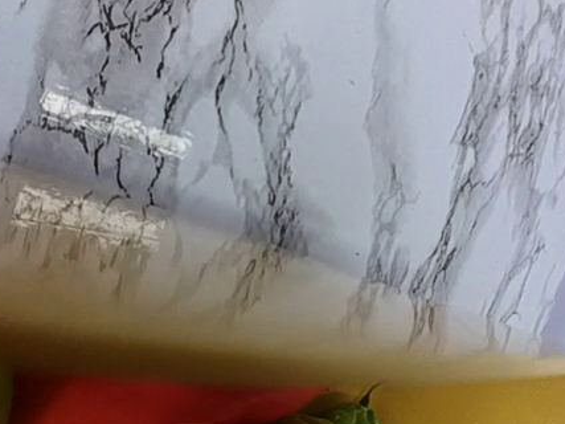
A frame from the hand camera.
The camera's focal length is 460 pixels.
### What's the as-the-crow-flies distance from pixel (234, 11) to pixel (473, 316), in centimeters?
Approx. 21.9 cm

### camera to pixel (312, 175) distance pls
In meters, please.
Approx. 0.164 m

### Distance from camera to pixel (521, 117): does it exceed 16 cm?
Yes

